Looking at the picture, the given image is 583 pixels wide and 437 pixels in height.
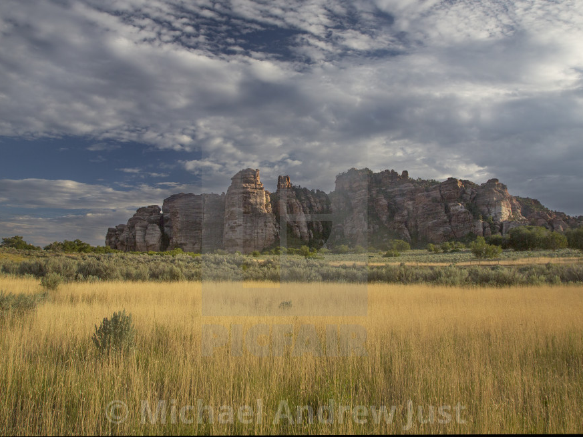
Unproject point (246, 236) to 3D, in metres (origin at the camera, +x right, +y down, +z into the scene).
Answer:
(-1.86, 0.76, 13.82)

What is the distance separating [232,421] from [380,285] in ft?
40.8

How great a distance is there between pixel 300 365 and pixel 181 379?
1.45 meters

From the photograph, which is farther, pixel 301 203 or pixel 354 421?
pixel 301 203

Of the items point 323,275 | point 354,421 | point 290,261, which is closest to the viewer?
point 354,421

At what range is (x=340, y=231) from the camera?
15.8 meters

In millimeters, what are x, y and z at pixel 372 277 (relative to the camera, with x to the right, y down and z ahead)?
(4143, 3082, 17380)

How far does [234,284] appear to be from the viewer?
13251mm

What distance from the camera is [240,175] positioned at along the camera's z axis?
10.0 meters

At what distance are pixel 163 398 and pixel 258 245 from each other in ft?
44.1

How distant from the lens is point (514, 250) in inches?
2315

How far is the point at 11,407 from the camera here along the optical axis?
3.26 m

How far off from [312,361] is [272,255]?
15172mm

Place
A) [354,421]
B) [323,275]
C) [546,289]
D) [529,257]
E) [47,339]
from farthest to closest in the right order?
[529,257]
[323,275]
[546,289]
[47,339]
[354,421]

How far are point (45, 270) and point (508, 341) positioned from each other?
1699 cm

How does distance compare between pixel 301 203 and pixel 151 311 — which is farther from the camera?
pixel 301 203

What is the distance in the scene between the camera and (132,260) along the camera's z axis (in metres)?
22.5

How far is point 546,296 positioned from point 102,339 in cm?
1166

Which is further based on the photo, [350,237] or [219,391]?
[350,237]

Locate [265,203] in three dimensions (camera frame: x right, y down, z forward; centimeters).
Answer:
(-94, -51, 1195)

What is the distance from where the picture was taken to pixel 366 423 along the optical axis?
10.5 ft

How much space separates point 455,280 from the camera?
573 inches

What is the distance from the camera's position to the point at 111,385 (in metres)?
3.62
